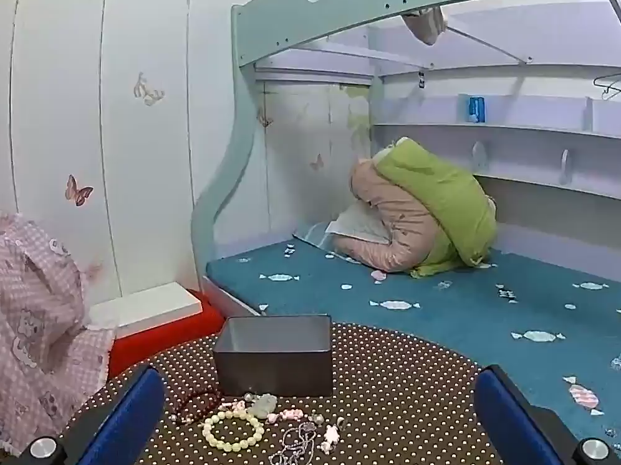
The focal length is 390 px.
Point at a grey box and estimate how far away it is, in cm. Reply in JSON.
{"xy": [281, 356], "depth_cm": 43.5}
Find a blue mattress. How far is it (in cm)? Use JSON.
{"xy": [558, 328], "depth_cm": 104.7}
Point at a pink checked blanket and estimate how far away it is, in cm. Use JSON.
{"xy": [4, 359], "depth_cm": 63.6}
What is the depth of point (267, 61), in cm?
165.8
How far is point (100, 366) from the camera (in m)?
1.161
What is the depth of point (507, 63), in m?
1.484
